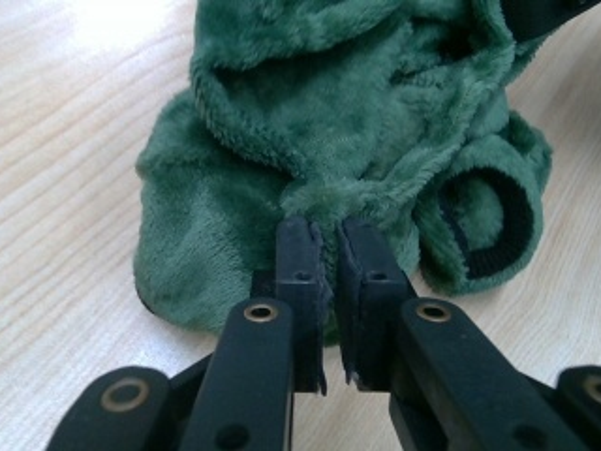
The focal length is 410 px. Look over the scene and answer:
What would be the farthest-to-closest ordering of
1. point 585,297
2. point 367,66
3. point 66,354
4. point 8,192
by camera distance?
point 585,297 > point 8,192 > point 66,354 > point 367,66

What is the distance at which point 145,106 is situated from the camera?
186 mm

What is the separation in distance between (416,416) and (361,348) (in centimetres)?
1.5

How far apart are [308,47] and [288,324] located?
0.069 metres

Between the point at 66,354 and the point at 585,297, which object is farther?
the point at 585,297

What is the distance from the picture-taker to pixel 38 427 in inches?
4.91

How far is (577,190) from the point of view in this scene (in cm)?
20.6

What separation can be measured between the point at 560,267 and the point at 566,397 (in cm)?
15.0

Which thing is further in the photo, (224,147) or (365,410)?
(365,410)

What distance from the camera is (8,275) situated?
14.3cm

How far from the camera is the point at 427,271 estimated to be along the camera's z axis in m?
0.160

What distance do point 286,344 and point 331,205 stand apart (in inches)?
1.72

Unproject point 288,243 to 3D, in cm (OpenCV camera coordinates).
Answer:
(-0.3, 0.4, 8.8)

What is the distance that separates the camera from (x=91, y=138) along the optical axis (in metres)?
0.174

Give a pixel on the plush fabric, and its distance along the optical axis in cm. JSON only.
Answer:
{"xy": [335, 121], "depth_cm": 11.1}

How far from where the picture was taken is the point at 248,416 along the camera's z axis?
0.050 meters

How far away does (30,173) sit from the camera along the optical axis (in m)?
0.162

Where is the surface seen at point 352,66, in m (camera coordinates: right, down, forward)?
(0.014, -0.044, 0.114)
